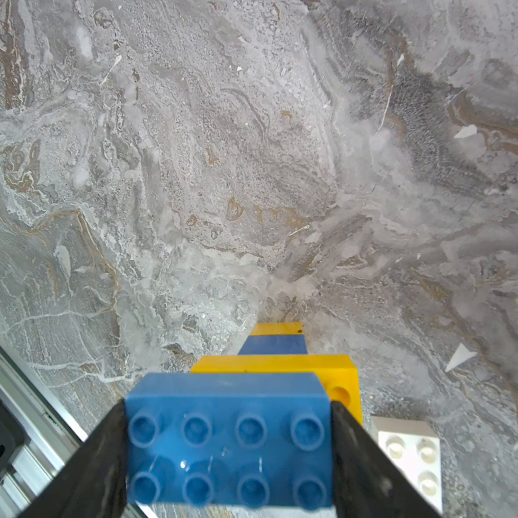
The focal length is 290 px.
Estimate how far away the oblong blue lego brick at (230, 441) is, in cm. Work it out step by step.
Real span ≈ 5.6 cm
Endpoints: (132, 441), (331, 441)
Apparent span = 331 - 132 = 199 px
Distance from the camera = focal length × real span / apparent span = 290 × 5.6 / 199 = 8.2 cm
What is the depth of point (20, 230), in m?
0.26
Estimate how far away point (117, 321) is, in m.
0.23
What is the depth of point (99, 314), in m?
0.24
